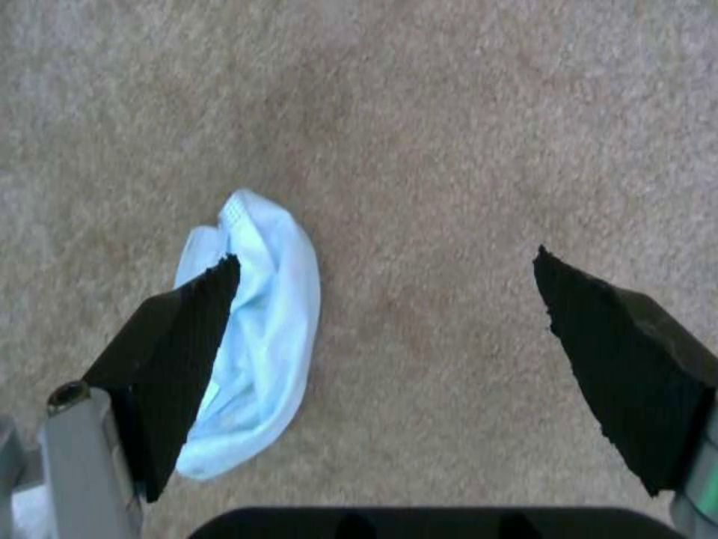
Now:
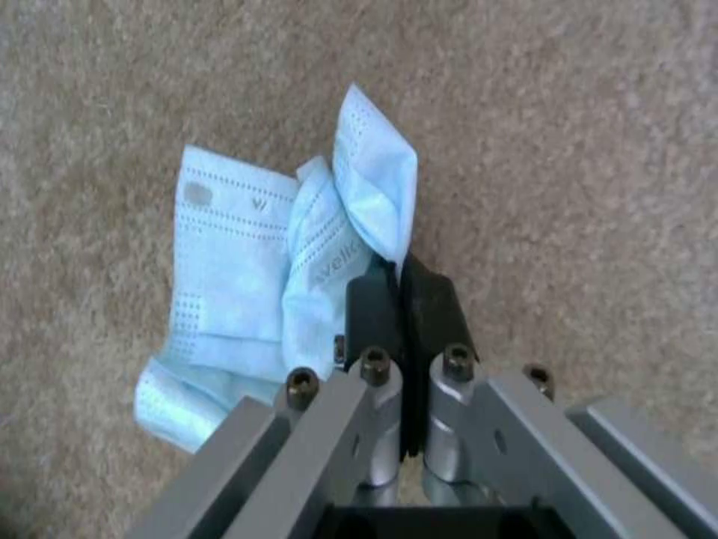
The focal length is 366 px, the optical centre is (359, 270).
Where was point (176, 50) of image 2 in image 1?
[160, 146]
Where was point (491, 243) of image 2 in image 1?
[367, 263]
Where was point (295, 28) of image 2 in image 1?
[239, 129]
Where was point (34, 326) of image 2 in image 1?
[61, 348]
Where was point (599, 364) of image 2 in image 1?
[435, 334]
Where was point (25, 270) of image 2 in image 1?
[53, 309]
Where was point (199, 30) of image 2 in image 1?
[175, 132]
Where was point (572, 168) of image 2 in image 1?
[411, 212]
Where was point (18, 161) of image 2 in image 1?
[47, 229]
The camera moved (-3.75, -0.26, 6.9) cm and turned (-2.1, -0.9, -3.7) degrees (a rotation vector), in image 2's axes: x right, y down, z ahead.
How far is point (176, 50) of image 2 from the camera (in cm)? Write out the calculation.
In image 1: (160, 146)
Lens distortion: small, but non-square pixels can throw off triangulation
Estimated depth ≈ 15.6 cm
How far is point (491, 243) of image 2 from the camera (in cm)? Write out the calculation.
In image 1: (367, 263)
Lens distortion: small
With the camera's turn undone = (367, 263) rotated by (2.1, 0.9, 3.7) degrees = (374, 250)
Shift in x = 374 - 491 = -117 px
Pixels from centre = 374 - 359 = 15 px
Depth = (focal length · move right - pixels from centre · move ahead) / shift = (366 · (-3.75) - 15 · 6.9) / (-117) = (-1372.5 - 103.5) / (-117) = -1476 / (-117) = 12.6 cm
